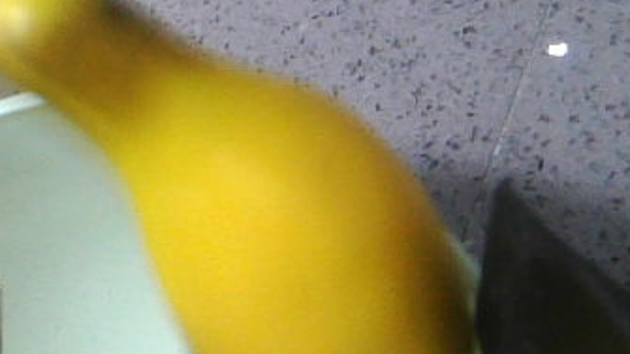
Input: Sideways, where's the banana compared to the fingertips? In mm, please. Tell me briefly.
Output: Around 8 millimetres to the right.
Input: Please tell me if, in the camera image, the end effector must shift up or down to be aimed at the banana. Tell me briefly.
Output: The answer is up.
